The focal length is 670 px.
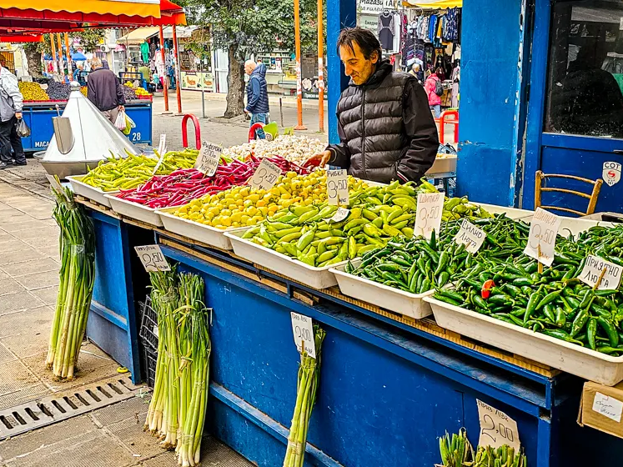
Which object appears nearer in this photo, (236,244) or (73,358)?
(236,244)

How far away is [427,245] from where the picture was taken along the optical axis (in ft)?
8.82

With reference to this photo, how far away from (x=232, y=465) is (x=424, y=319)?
6.06 ft

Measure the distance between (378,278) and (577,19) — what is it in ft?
12.6

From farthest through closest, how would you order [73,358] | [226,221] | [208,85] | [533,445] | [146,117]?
[208,85] → [146,117] → [73,358] → [226,221] → [533,445]

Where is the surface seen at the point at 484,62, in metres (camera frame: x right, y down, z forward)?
(1.56, -1.54, 5.88)

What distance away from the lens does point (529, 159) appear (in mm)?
5748

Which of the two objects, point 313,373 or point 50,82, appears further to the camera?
point 50,82

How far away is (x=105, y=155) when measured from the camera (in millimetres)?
6125

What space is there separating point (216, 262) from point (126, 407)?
144 cm

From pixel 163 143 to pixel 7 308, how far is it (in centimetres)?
228

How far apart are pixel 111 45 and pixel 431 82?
3890 centimetres

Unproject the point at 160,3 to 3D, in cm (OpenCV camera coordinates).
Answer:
(-338, -519, 1546)

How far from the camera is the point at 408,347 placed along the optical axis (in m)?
2.44

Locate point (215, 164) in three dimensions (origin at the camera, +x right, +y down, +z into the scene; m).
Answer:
(-0.61, -0.44, 4.35)

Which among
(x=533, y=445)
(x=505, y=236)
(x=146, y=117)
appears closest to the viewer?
(x=533, y=445)

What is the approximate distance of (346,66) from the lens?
4.51 meters

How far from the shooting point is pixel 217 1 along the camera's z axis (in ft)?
66.3

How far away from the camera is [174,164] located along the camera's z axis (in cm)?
504

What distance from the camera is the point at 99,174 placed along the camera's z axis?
4868 mm

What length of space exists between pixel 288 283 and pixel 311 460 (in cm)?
87

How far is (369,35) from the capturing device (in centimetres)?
441

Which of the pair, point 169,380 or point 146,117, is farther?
point 146,117
